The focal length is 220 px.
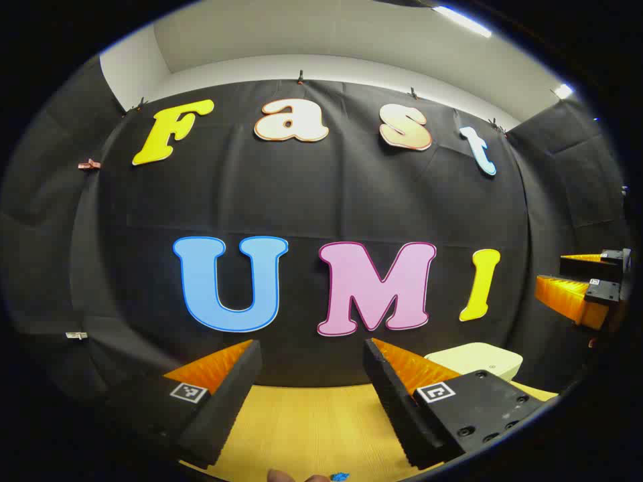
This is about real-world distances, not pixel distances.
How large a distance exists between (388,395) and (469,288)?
0.67 metres

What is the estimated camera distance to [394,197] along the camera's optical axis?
0.57 metres

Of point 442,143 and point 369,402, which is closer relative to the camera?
point 369,402

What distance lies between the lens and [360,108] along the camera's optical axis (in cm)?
59.9

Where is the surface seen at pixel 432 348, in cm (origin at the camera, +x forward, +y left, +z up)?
(54.0, -36.1, -38.5)

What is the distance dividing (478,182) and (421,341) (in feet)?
2.14

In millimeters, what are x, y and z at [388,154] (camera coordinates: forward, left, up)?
(590, -210, 302)

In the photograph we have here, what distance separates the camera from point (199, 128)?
53.2cm

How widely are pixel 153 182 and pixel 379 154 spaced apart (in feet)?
2.33

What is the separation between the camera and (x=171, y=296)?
1.585 ft

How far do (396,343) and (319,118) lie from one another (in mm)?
814

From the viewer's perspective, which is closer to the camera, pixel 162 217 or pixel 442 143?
pixel 162 217

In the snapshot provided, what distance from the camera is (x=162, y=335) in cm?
46.8

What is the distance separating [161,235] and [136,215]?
143 mm

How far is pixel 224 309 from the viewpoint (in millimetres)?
486

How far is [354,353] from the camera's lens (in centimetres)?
53.1

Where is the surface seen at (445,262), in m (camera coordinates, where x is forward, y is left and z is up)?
(0.560, -0.368, -0.071)

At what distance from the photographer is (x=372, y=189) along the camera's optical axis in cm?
56.9

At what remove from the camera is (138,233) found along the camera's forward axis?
48.5cm

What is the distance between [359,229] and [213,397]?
20.73 inches

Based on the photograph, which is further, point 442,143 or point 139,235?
point 442,143
